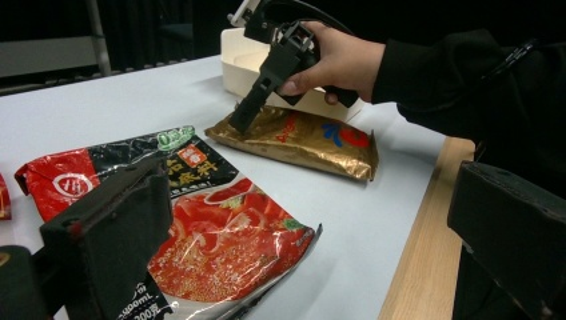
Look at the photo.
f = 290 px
Looking at the surface at (182, 88) and the surface at (36, 155), what sits nearer the lens is the surface at (36, 155).
The surface at (214, 171) has a depth from the camera of 26.0 centimeters.
The estimated distance from the surface at (523, 238) to the surface at (182, 88) is 47.9 centimeters.
The estimated depth of the surface at (30, 142) from the camera is 29.9 centimeters.
The distance between the lens and the surface at (555, 142) is 25.4 centimeters.
The 3D distance between the surface at (386, 66) and the surface at (214, 171) comes to 20.1 centimeters.
From the viewpoint of this photo, the surface at (523, 238) is 6.4 centimeters away.
Measured from the camera, the surface at (386, 66) is 29.5 centimeters away.
